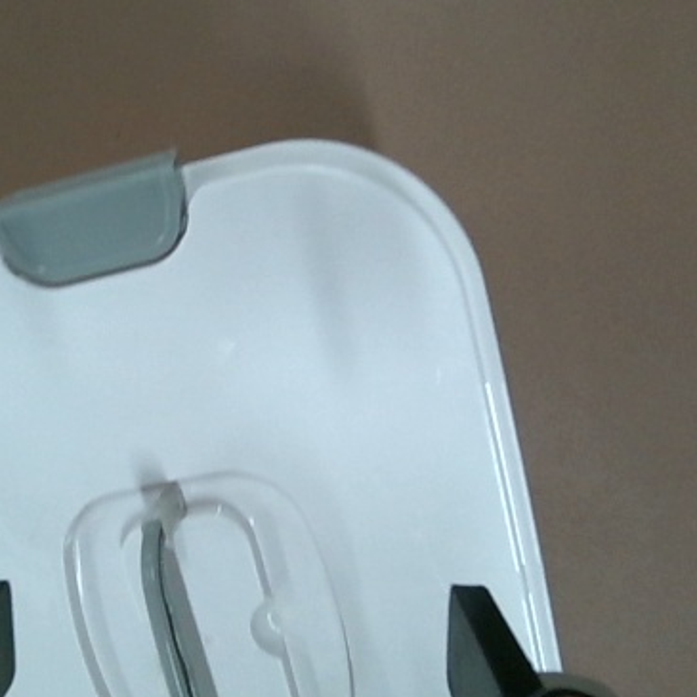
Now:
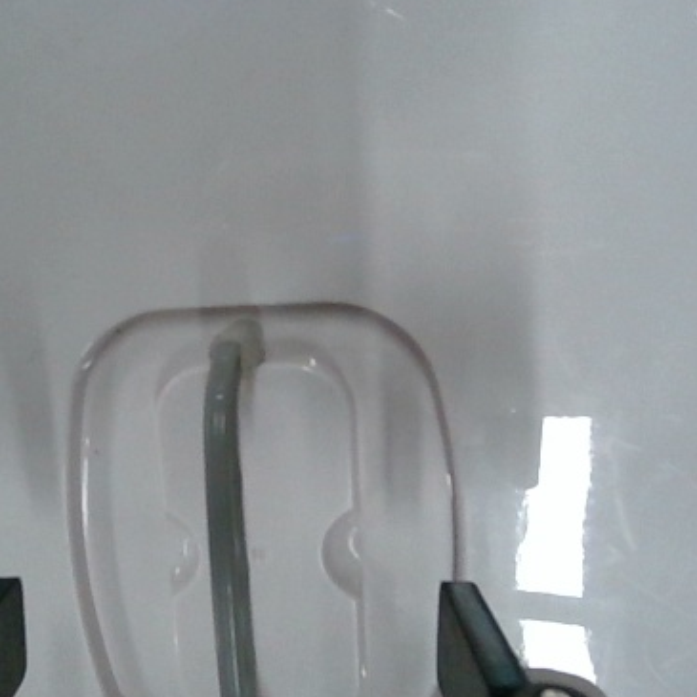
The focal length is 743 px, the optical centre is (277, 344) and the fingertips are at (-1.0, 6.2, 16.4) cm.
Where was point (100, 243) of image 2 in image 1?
[63, 457]
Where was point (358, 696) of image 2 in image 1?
out of view
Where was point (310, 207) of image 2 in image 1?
[195, 414]
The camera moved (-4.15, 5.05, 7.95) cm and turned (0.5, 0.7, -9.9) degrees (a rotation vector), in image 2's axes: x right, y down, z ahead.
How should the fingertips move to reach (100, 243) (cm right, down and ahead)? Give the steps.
Same point in image 1: (63, 457)
Lens distortion: small
Corrected for the turn = (63, 457) rotated by (-0.5, -0.7, 9.9) degrees = (36, 425)
Parallax in y = 425 - 243 = 182 px
Pixels from centre = 425 - 344 = 81 px
Depth = (focal length · move down - pixels from centre · move ahead) / parallax = (743 · 5.05 - 81 · 7.95) / 182 = (3752.15 - 643.95) / 182 = 3108.2 / 182 = 17.1 cm
Right of the camera = (x - centre x) · depth / focal length = (100 - 277) · 17.1 / 743 = -4.1 cm
Down from the camera = (y - centre y) · depth / focal length = (243 - 344) · 17.1 / 743 = -2.3 cm
From the fingertips = (right, down, depth) - fingertips = (-4.1, -2.3, 17.1) - (-1.0, 6.2, 16.4) = (-3.1, -8.5, 0.7) cm
Between the fingers? no
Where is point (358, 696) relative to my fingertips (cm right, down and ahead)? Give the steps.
Same point in image 1: out of view, so can't triangulate
Depth by eye ≈ 19.4 cm
Right of the camera = (x - centre x) · depth / focal length = (358 - 277) · 19.4 / 743 = 2.1 cm
Down from the camera = (y - centre y) · depth / focal length = (696 - 344) · 19.4 / 743 = 9.2 cm
From the fingertips = (right, down, depth) - fingertips = (2.1, 9.2, 19.4) - (-1.0, 6.2, 16.4) = (3.1, 3.0, 3.0) cm
Between the fingers? no
